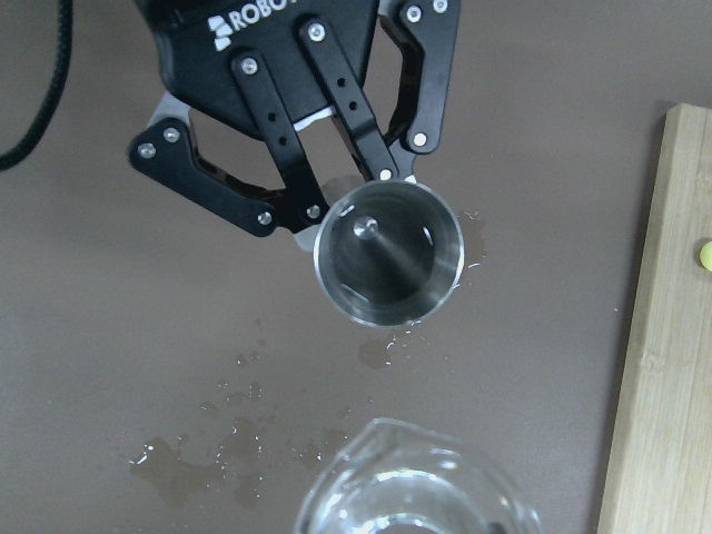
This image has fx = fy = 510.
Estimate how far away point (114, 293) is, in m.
0.35
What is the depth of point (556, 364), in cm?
37.0
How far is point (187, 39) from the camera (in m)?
0.18
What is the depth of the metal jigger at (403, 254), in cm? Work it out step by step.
Real size ≈ 4.9 cm
Edges: (314, 254), (463, 254)
Size in pixels = 463 - 314 = 149 px
Distance = focal length * real size / size in pixels = 510 * 4.9 / 149 = 16.8 cm
